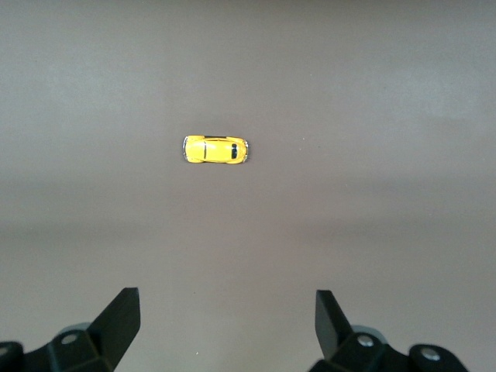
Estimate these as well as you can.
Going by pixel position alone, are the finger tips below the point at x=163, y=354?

No.

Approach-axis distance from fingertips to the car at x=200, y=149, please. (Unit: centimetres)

35.7 cm.

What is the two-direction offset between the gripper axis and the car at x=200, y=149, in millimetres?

70 mm to the left, 83 mm up.

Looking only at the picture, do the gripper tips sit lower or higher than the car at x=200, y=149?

Lower.

